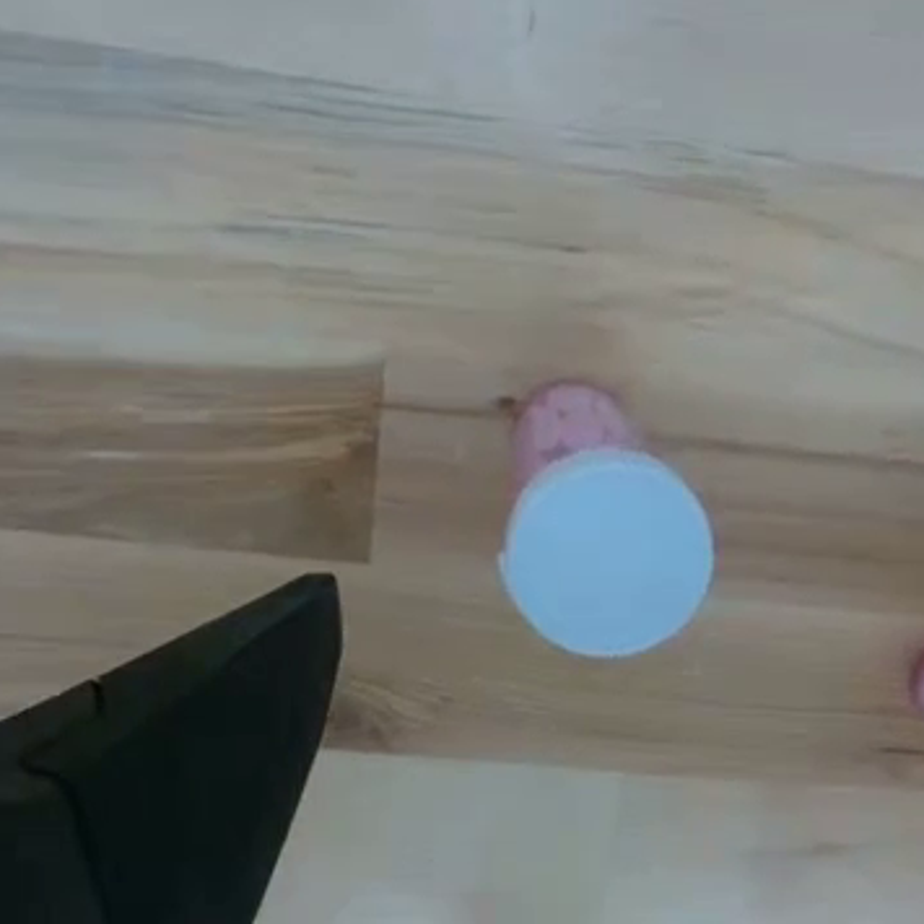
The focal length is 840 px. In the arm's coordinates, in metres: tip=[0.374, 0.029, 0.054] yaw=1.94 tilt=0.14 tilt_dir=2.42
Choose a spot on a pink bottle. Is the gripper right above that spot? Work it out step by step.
Pink bottle: at (606, 530)
Where the gripper would land: (643, 611)
Error right in the image ~ -0.006 m
Error up in the image ~ 0.012 m
Image right, in the arm's axes = (cos(yaw), sin(yaw)) = (cos(1.94), sin(1.94)) = (-0.361, 0.933)
Image up, in the arm's axes = (-sin(yaw), cos(yaw)) = (-0.933, -0.361)
Move = error right * image right + error up * image up = -0.006 * (-0.361, 0.933) + 0.012 * (-0.933, -0.361) = (-0.009, -0.010) m
New position = tip + move = (0.374, 0.029) + (-0.009, -0.010) = (0.365, 0.019) m
Length of the move = sqrt((-0.009)**2 + (-0.010)**2) = 0.013 m
Lined up (within 0.02 m)? 0.013 < 0.02, so yes
